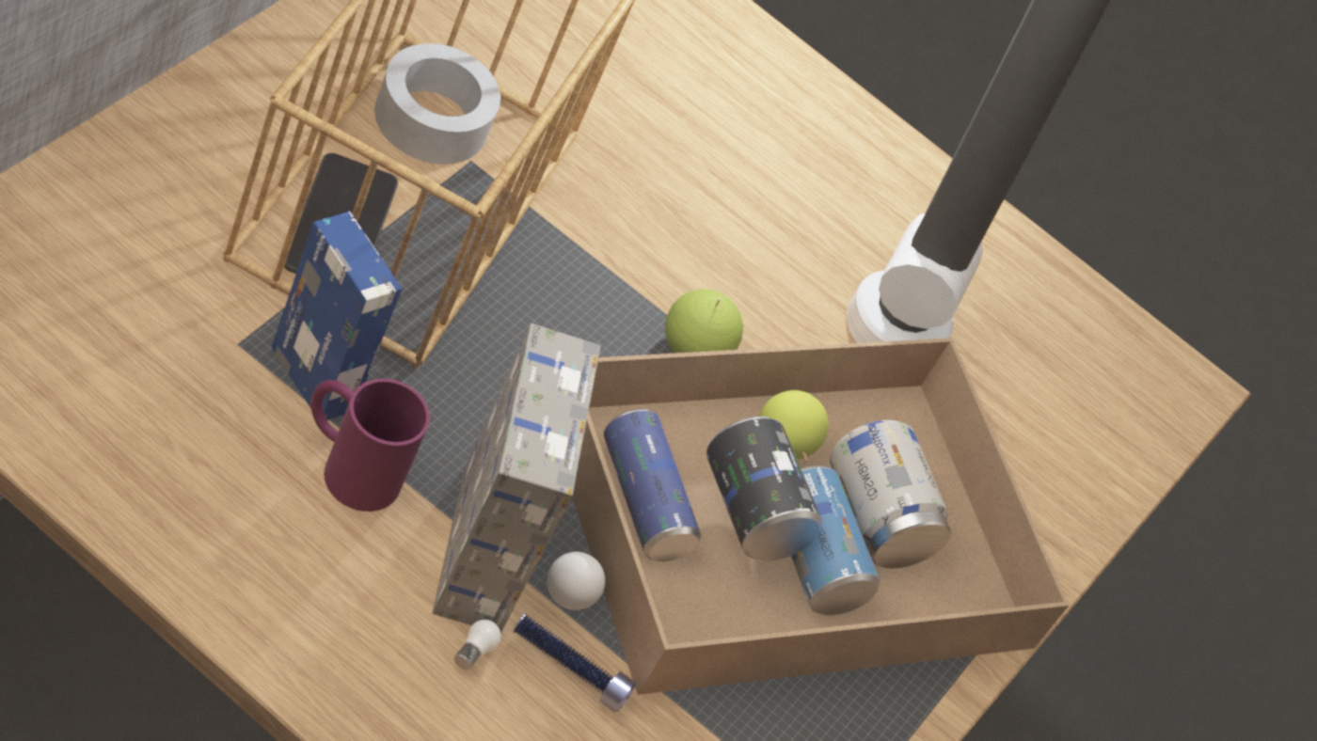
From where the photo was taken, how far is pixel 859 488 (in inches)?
93.41

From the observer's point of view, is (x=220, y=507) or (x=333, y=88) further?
(x=333, y=88)

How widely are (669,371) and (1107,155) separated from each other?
5.296 ft

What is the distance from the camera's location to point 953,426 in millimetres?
2501

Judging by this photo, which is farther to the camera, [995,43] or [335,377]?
[995,43]

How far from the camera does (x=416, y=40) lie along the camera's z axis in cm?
260.5

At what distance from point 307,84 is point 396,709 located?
689mm

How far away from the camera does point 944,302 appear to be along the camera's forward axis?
8.140ft

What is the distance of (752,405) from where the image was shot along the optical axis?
97.12 inches

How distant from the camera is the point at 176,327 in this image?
91.02 inches

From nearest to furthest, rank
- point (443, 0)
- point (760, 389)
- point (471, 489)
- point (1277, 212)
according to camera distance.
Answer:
1. point (471, 489)
2. point (760, 389)
3. point (443, 0)
4. point (1277, 212)

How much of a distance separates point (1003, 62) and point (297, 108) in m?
0.62

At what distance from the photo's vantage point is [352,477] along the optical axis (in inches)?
87.57

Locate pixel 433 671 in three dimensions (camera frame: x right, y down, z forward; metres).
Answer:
(-0.187, 0.250, 2.182)

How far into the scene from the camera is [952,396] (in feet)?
8.20

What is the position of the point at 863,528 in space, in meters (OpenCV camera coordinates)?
(0.184, 0.142, 2.365)

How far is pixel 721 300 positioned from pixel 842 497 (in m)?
0.23
